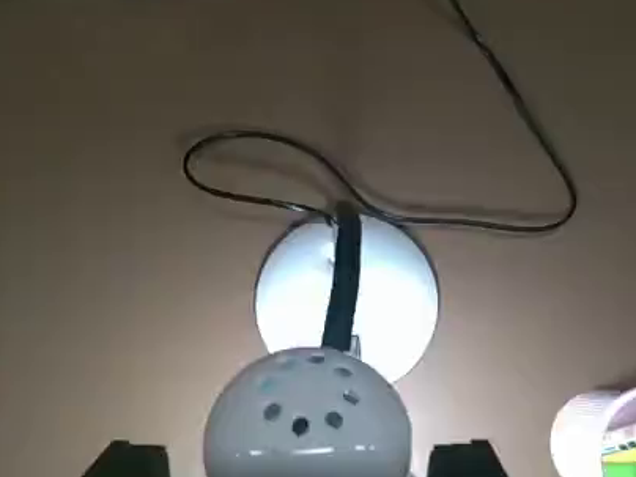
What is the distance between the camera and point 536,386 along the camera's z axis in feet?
1.459

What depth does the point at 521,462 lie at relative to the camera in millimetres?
432

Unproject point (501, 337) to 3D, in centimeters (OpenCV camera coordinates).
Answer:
(14.0, 7.6, 45.5)

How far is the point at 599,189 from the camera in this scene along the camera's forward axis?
1.567ft

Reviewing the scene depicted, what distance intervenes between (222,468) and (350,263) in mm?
106

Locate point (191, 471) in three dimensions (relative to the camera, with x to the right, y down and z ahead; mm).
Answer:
(-93, 173, 447)

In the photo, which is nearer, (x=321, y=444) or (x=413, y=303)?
(x=321, y=444)

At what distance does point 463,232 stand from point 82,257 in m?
0.304

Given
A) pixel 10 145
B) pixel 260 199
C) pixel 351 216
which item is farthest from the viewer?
pixel 10 145

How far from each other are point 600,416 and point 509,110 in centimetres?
25.7

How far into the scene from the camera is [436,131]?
0.499 meters

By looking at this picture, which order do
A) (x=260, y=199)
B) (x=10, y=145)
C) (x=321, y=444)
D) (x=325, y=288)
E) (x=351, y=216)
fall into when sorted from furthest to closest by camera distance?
(x=10, y=145)
(x=260, y=199)
(x=325, y=288)
(x=351, y=216)
(x=321, y=444)

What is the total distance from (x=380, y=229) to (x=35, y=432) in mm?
304

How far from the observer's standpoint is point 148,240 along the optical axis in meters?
0.494

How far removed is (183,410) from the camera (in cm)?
45.9

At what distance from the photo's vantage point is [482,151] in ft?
1.614

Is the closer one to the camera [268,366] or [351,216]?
[268,366]

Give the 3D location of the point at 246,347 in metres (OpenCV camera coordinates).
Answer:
(-0.054, 0.084, 0.467)

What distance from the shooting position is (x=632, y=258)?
0.462 metres

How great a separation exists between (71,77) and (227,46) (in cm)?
13.7

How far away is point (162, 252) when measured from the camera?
49.0 cm

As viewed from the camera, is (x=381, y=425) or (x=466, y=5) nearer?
(x=381, y=425)
